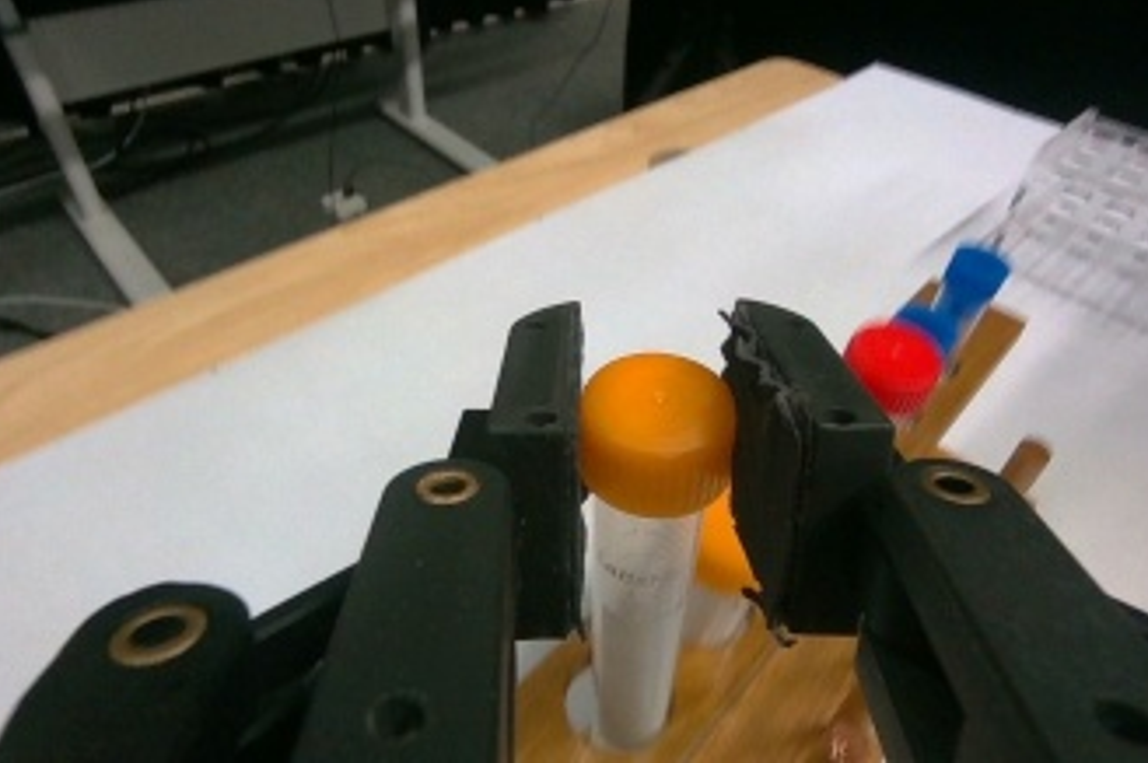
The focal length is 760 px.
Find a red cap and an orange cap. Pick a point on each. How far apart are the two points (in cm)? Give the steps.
Red cap: pixel (897, 362), depth: about 16.7 cm
Orange cap: pixel (628, 453), depth: about 9.3 cm
Difference across the image: about 6.4 cm
Depth difference = 16.7 - 9.3 = 7.4 cm
Straight-line distance = sqrt(difference across the image^2 + depth difference^2) = sqrt(6.4^2 + 7.4^2) = 9.8 cm
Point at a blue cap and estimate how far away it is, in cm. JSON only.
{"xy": [978, 267], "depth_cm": 21.7}
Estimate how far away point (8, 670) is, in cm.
23.7
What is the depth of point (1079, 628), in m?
0.054
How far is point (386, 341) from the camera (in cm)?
36.6
